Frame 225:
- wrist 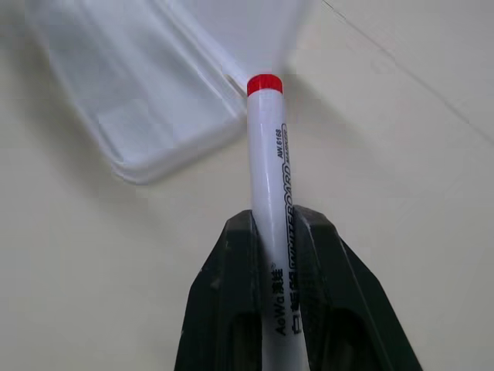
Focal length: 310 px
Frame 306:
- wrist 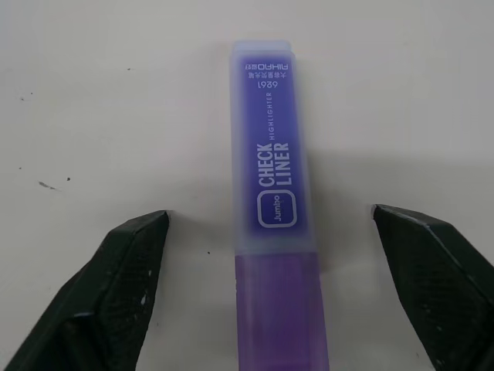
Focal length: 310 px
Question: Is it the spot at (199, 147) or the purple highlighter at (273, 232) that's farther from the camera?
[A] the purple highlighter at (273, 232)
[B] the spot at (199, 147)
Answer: B

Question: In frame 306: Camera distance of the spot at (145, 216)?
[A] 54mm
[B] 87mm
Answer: B

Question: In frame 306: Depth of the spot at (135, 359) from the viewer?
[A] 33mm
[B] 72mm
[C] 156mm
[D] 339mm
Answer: B

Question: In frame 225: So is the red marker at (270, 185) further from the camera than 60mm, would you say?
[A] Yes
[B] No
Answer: A

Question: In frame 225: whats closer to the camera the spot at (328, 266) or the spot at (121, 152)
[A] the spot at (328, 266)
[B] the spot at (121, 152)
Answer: A

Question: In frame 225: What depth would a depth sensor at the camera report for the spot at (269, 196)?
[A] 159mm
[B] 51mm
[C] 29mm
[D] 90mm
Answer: D

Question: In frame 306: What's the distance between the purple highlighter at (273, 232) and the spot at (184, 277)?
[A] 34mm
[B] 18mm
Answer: A

